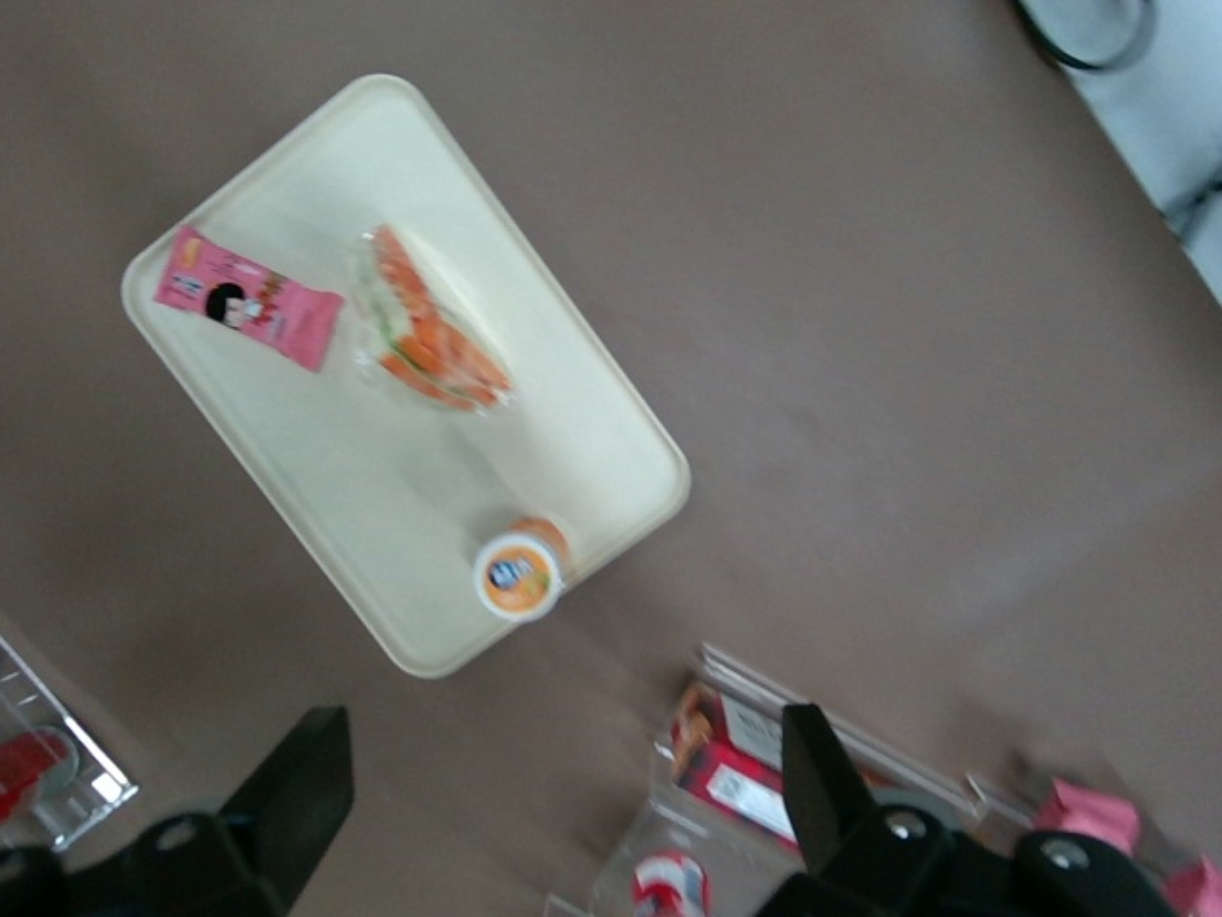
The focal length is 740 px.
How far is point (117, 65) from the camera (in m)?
0.531
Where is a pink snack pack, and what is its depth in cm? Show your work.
Pixel: (210, 281)
Edges: (168, 261), (330, 334)
Span in the image = √((330 − 168)² + (334 − 261)²) = 178 px
Real span ≈ 11.8 cm
Distance = focal length × real span ÷ span in the image = 740 × 11.8 ÷ 178 = 49.1 cm
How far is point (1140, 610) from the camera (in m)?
0.548
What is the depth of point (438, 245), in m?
0.536
